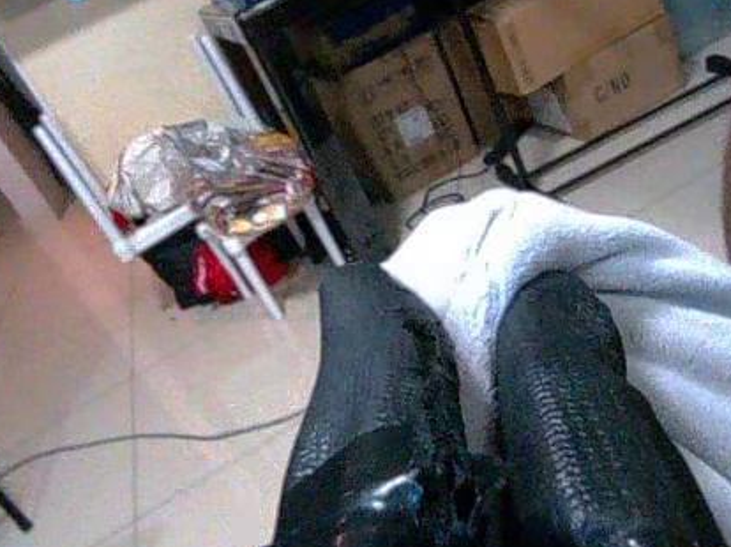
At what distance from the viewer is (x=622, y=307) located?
101 mm

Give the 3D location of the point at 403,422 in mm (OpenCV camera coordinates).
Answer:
(3, 13, 63)

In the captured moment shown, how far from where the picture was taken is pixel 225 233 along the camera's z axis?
1.66 meters

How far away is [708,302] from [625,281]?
0.01 m

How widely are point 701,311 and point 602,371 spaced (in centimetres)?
4.0

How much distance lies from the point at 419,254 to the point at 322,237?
65.89 inches

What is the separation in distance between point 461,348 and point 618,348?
0.056ft

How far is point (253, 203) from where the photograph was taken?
164.0 cm

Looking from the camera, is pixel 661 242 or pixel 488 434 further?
pixel 661 242

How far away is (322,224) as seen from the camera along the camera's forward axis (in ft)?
5.75

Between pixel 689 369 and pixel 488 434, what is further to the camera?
pixel 689 369

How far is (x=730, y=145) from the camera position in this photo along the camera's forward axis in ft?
1.66

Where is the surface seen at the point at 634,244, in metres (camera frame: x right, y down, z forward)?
(0.040, -0.004, 0.104)

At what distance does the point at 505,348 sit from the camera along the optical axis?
0.258ft

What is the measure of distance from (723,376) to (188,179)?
1.70 metres

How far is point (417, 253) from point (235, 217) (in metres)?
1.58

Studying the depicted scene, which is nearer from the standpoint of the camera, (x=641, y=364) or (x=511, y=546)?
(x=511, y=546)

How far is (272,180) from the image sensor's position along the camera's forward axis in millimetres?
1628

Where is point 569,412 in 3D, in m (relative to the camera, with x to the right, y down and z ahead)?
(0.019, 0.013, 0.065)

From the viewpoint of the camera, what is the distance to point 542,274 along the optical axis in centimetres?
9.3

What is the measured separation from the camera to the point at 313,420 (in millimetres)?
72
